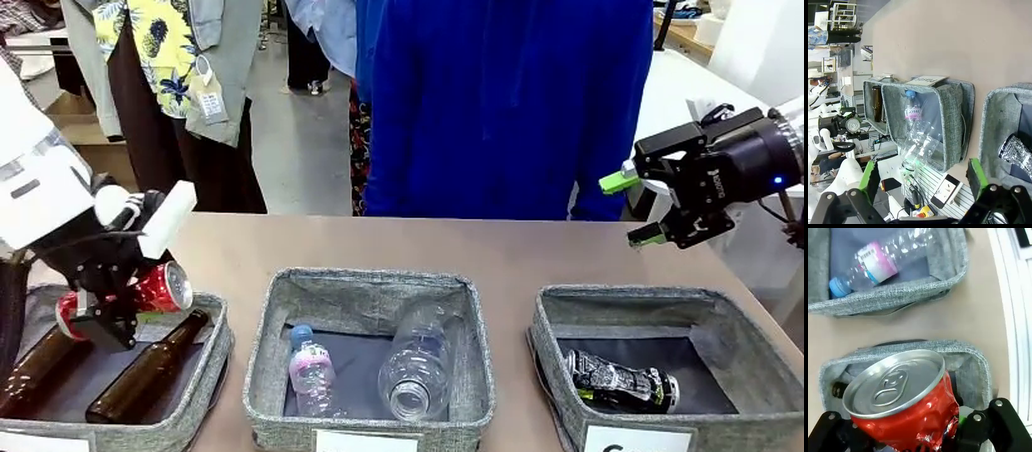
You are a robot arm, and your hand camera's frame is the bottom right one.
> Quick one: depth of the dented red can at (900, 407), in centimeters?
8.4 cm.
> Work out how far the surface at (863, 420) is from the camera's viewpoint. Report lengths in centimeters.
8.8 cm.
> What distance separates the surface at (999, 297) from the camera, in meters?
0.292 m.
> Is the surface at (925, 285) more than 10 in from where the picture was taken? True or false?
False.
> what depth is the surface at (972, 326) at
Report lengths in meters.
0.300 m.
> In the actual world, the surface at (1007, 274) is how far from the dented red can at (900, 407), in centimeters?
43.2 cm.
